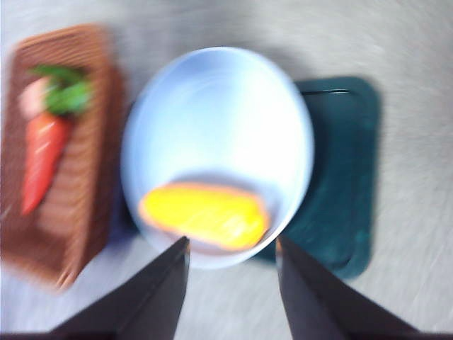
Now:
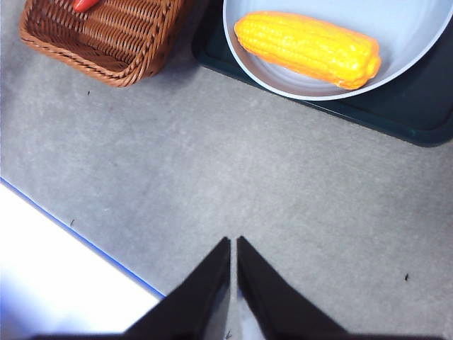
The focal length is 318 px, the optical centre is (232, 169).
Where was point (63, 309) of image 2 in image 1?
out of view
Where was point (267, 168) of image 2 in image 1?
[215, 329]
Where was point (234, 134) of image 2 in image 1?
hidden
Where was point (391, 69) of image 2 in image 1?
[283, 215]
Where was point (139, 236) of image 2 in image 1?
out of view
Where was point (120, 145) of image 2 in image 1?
hidden
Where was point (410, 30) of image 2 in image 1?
[291, 165]
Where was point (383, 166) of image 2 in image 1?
hidden
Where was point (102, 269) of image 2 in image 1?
out of view
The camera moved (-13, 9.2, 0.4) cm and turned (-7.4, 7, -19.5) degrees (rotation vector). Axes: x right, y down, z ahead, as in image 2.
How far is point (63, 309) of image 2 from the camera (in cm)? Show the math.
Match in image 1: out of view, so can't triangulate
Depth ≈ 35.9 cm
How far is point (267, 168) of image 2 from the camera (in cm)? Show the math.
Match in image 1: (215, 329)
Lens distortion: small
Without the rotation = (215, 329) rotated by (7.4, -7, 19.5) degrees = (134, 264)
Disparity in x = 134 - 267 = -133 px
Pixels from centre = 134 - 232 = -98 px
Depth = (focal length · move right - pixels from centre · move ahead) / disparity = (318 · (-13) - (-98) · 0.4) / (-133) = (-4134 - (-39.2)) / (-133) = -4094.8 / (-133) = 30.8 cm
